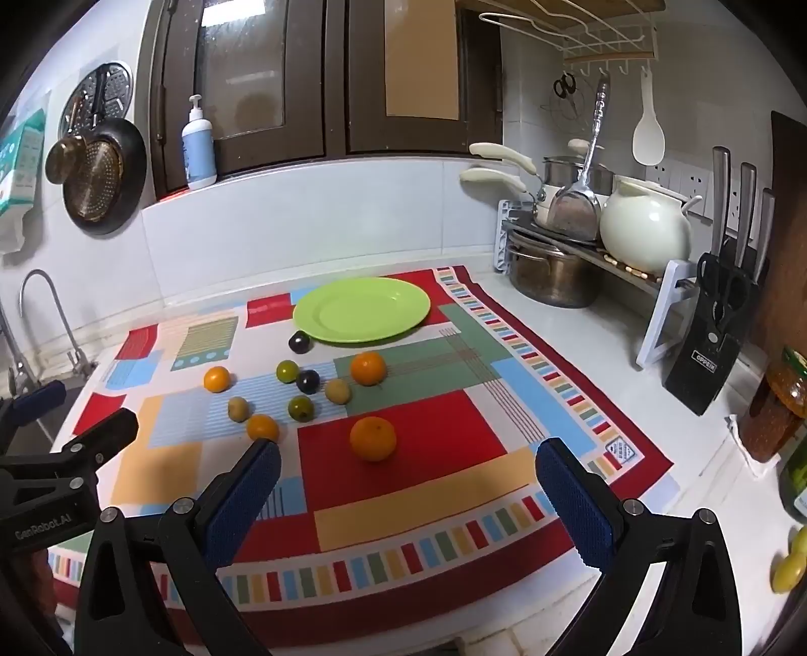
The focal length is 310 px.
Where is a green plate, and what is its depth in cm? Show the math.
Position in the image: (354, 311)
Edges: (293, 315), (430, 305)
Span in pixels = √((430 − 293)² + (315 − 305)²) = 137 px
Actual span ≈ 21.6 cm
Distance from the camera = focal length × actual span / span in pixels = 310 × 21.6 / 137 = 48.9 cm
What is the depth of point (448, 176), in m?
0.54
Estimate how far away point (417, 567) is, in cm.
18.2
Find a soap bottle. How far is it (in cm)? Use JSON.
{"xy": [197, 135], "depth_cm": 34.3}
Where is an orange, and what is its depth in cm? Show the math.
Position in the image: (373, 440)
Edges: (349, 439), (396, 439)
Span in pixels = 396 − 349 = 47 px
Actual span ≈ 4.0 cm
Distance from the camera = focal length × actual span / span in pixels = 310 × 4.0 / 47 = 26.4 cm
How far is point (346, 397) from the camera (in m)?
0.32
